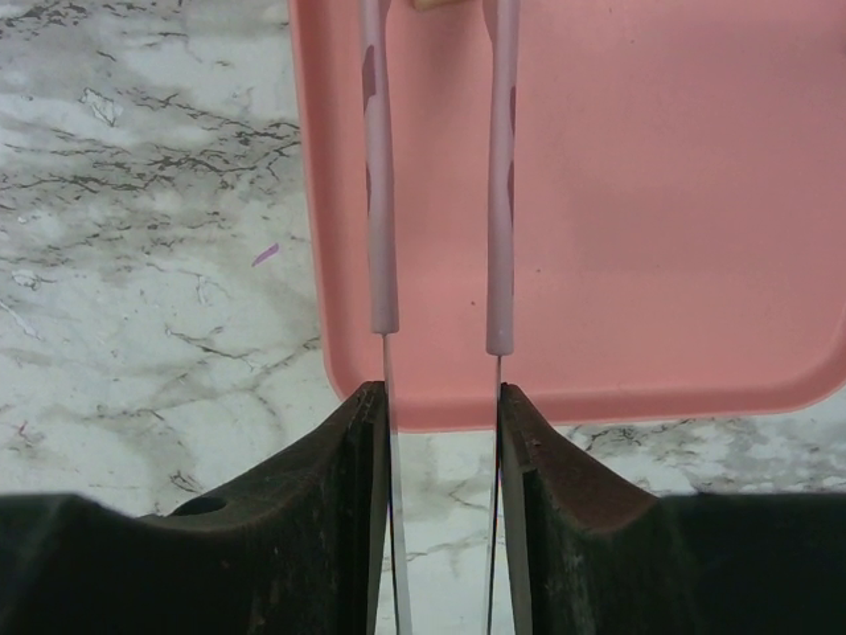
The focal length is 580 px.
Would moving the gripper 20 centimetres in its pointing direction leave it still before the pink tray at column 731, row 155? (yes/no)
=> No.
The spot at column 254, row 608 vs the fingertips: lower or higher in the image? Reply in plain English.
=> The spot at column 254, row 608 is lower in the image.
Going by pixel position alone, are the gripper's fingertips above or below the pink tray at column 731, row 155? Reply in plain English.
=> The gripper's fingertips appear below the pink tray at column 731, row 155 in the photo.
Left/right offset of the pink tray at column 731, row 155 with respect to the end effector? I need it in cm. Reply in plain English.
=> Estimate: 10 centimetres to the right.
